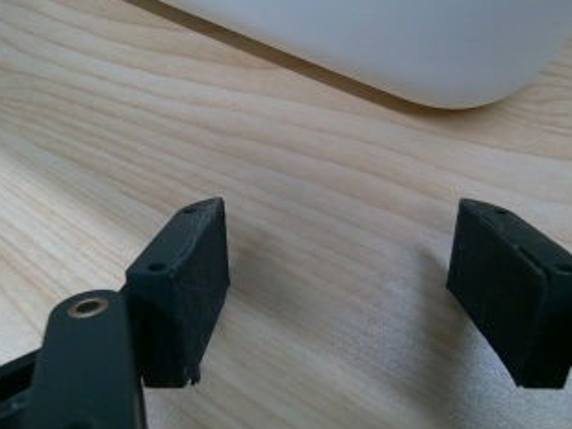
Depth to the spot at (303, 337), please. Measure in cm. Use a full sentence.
Relative to the camera, the spot at (303, 337) sits at a depth of 9.9 centimetres.

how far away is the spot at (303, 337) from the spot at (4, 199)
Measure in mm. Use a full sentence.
In the real scene, the spot at (4, 199) and the spot at (303, 337) are separated by 97 millimetres, point to point.

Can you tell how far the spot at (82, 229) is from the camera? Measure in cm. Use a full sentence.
Seen from the camera, the spot at (82, 229) lies at a depth of 11.7 centimetres.

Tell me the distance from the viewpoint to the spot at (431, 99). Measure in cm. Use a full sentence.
In camera coordinates, the spot at (431, 99) has a depth of 12.0 centimetres.

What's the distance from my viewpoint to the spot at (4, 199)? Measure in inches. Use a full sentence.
From the viewpoint of this photo, the spot at (4, 199) is 4.8 inches away.

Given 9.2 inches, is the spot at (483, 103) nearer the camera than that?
yes

